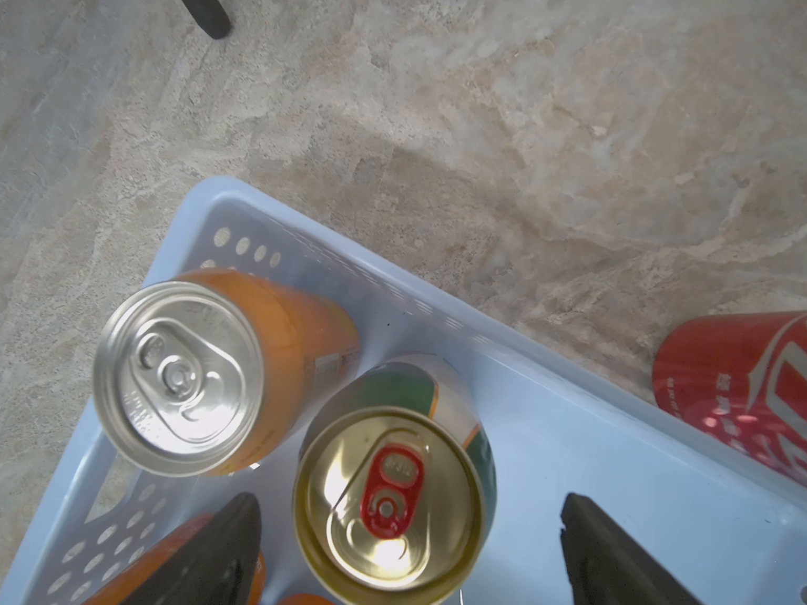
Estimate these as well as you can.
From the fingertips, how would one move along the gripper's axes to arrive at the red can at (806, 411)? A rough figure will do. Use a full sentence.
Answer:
Using the gripper's own axes, the move from the fingertips to the red can at (806, 411) is 128 millimeters right, 9 millimeters up and 27 millimeters forward.
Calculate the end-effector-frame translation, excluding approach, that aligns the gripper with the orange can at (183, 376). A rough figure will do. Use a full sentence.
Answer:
In the plane normal to the approach direction, the tool must move to align with the orange can at (183, 376) by 69 millimeters left and 23 millimeters up.
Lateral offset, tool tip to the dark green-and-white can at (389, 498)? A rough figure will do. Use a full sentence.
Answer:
Measured sideways from the fingers, the position of the dark green-and-white can at (389, 498) is 6 millimeters left.
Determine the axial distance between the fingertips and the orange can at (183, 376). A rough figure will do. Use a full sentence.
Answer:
Depth-wise, along the approach, the orange can at (183, 376) lies in front of the fingers by 24 millimeters.
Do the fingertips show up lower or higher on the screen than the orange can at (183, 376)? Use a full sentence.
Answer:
In the photo, the fingertips appear lower than the orange can at (183, 376).
